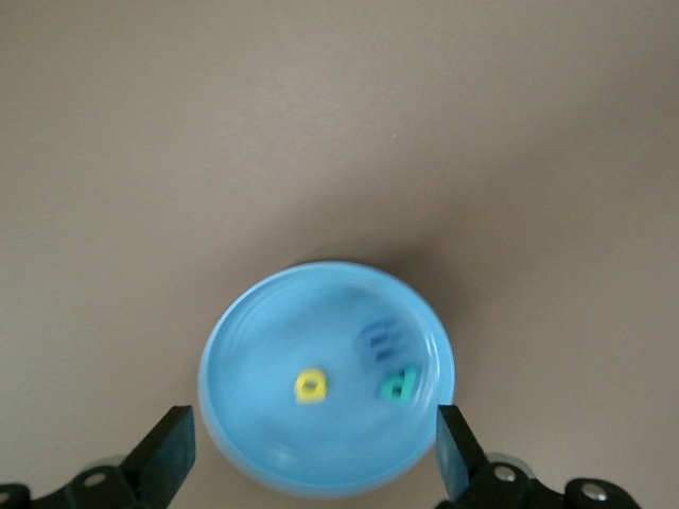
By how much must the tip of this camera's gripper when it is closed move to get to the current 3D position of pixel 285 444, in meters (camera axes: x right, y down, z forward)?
(-0.037, 0.093, 0.179)

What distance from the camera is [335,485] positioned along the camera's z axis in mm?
342

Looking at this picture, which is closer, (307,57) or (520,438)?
(307,57)

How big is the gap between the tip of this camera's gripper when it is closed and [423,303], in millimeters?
162

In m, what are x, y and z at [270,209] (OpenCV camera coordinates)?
(-0.056, -0.038, 0.315)

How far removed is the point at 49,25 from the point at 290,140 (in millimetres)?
180

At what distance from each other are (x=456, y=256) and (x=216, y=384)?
0.215m

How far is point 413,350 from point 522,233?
0.129 metres

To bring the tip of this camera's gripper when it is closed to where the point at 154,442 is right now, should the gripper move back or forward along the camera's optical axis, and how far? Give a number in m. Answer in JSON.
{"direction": "back", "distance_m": 0.043}

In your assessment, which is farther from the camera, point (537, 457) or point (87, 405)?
point (537, 457)

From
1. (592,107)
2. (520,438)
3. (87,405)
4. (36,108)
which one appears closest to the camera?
(36,108)

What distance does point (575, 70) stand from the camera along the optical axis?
12.19 inches

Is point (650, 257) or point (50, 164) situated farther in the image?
point (650, 257)

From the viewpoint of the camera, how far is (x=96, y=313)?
0.322 meters

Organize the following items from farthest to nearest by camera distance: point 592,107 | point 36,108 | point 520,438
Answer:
1. point 520,438
2. point 592,107
3. point 36,108

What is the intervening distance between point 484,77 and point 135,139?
263 mm

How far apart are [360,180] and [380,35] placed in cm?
10.5

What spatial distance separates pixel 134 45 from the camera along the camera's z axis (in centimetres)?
28.8

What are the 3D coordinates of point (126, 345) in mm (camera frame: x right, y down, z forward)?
(-174, 69, 328)

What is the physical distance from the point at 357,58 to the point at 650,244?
0.283 metres

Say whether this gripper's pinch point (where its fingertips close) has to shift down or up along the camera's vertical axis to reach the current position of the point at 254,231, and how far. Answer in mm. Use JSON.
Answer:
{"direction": "up", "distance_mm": 83}

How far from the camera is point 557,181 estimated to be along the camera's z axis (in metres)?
0.325

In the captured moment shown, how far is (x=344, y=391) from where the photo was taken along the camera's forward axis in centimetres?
34.0

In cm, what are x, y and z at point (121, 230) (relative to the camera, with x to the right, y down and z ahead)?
(-16.8, -2.2, 31.1)

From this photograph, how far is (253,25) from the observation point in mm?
290

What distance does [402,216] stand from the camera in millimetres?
322

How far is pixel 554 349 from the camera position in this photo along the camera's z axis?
352mm
